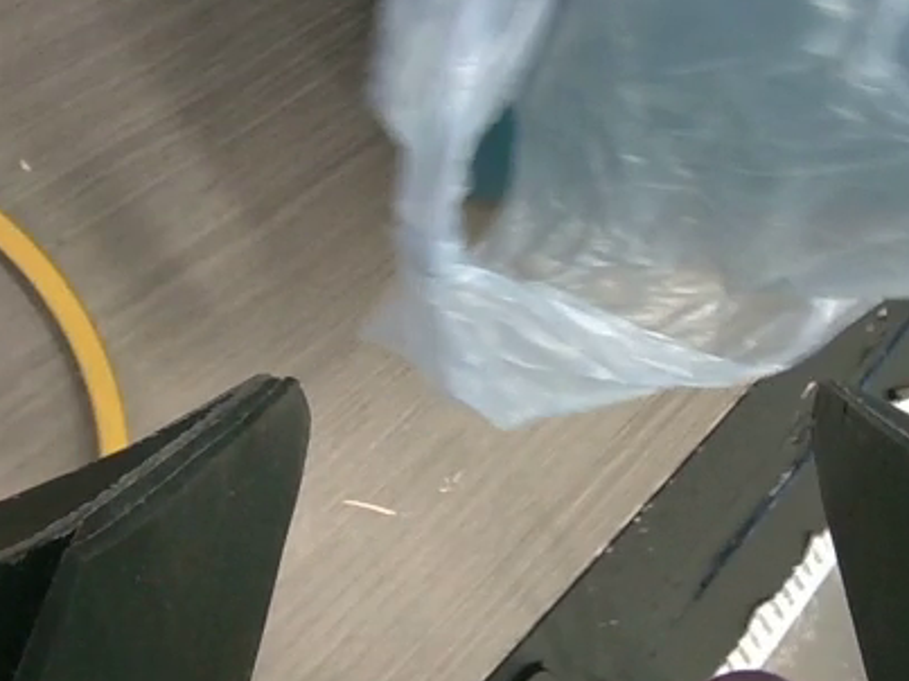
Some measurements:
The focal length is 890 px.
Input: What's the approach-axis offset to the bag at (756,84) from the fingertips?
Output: Roughly 7.1 centimeters.
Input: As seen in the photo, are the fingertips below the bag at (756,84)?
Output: Yes.
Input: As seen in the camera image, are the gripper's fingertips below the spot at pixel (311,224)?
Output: Yes.
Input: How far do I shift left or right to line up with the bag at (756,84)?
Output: I'd say 4.2 centimeters right.
